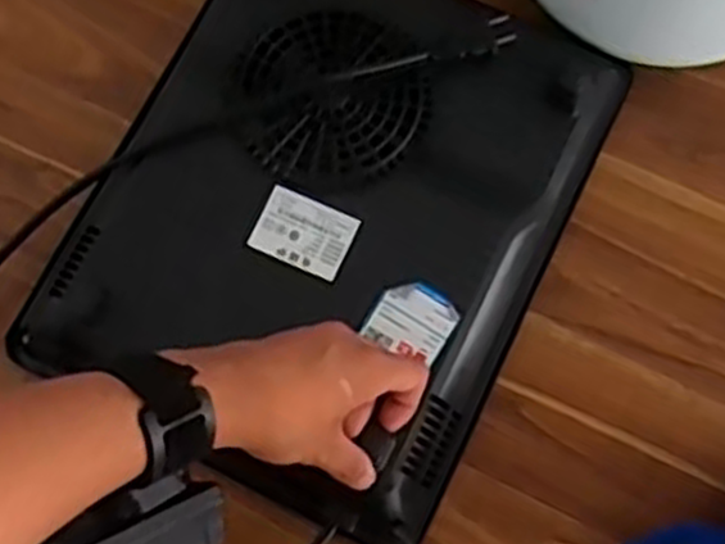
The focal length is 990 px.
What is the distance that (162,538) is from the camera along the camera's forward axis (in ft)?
1.37

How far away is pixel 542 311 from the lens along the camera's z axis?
625 millimetres

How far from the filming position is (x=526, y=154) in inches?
23.87

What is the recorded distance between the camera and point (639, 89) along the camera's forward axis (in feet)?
2.16

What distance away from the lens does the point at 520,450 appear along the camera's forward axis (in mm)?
606

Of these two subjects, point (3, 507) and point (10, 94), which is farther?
point (10, 94)

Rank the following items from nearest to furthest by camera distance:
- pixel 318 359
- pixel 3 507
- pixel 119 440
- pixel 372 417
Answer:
pixel 3 507
pixel 119 440
pixel 318 359
pixel 372 417

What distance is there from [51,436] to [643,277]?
409mm

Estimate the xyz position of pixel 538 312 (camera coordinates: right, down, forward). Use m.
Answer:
(0.110, 0.025, 0.625)

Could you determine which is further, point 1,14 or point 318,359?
point 1,14

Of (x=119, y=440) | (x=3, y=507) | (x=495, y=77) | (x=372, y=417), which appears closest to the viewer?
(x=3, y=507)

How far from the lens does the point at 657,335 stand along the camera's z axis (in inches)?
24.50

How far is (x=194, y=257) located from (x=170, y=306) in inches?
1.25

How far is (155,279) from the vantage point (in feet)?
1.88

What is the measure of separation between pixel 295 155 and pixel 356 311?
0.10 meters

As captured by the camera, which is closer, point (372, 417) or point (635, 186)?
point (372, 417)

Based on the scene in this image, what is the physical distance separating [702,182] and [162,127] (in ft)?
1.14

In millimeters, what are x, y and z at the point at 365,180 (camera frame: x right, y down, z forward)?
(1, -55, 594)

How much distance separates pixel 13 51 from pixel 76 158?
9.1cm

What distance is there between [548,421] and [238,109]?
268 millimetres

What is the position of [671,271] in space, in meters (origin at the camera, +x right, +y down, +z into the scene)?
(0.195, 0.000, 0.633)

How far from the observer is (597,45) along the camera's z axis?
0.63m

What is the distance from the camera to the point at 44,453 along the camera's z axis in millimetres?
341
